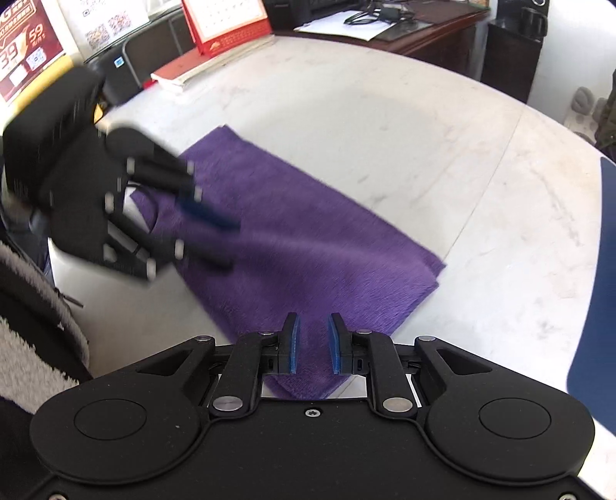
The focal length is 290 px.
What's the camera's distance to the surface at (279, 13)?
0.636 m
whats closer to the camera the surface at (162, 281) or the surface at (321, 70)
the surface at (162, 281)
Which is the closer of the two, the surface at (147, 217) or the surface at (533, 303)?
the surface at (533, 303)
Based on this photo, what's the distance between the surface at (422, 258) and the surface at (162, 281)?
0.239 m
